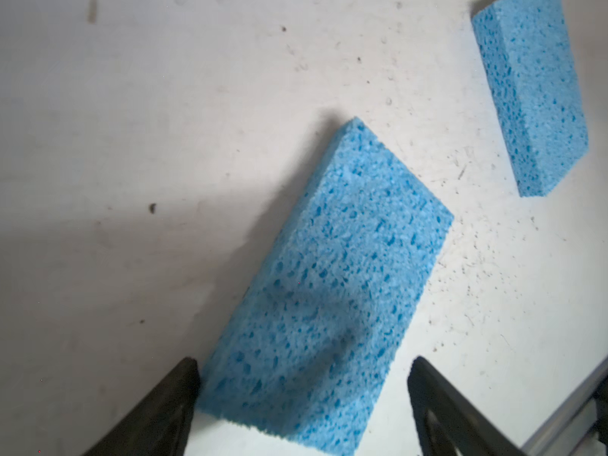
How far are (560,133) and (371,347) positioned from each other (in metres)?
0.197

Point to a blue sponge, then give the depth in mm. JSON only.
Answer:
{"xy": [329, 284], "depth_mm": 105}

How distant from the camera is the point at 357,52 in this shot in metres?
0.123

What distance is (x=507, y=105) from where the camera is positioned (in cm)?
16.3

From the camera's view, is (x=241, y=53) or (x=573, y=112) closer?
(x=241, y=53)

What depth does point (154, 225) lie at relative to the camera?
3.64 inches

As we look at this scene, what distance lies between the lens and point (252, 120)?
4.11 inches

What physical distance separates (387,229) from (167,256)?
0.091 metres

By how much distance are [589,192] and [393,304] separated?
0.826 feet

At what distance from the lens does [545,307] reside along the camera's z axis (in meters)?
0.208

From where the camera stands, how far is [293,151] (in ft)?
0.369

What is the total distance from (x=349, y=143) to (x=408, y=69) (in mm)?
67

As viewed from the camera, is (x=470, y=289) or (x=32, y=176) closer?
(x=32, y=176)

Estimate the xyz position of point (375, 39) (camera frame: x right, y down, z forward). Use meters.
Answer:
(0.036, -0.088, 0.127)

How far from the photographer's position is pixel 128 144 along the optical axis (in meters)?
0.088

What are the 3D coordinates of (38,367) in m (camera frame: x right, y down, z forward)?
(-0.085, 0.042, 0.082)

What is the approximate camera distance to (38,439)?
83mm

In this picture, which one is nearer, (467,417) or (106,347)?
(467,417)
